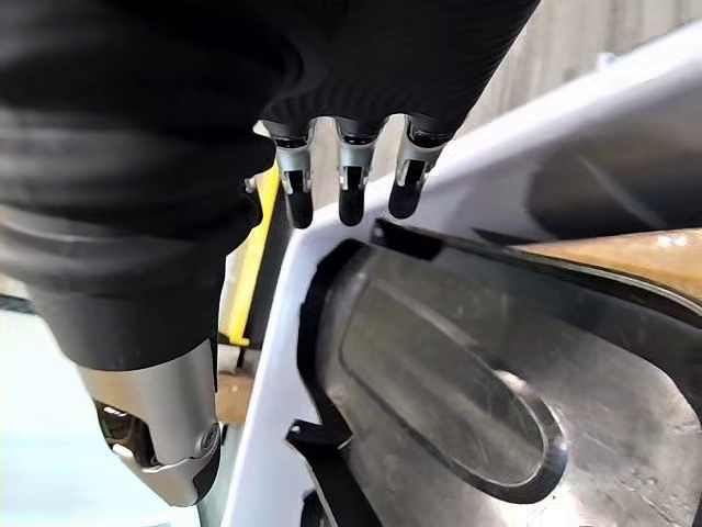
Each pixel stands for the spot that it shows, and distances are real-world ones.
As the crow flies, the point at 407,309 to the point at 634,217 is 106 mm.
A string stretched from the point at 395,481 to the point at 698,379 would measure 127 mm.
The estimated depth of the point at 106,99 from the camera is 42 mm.
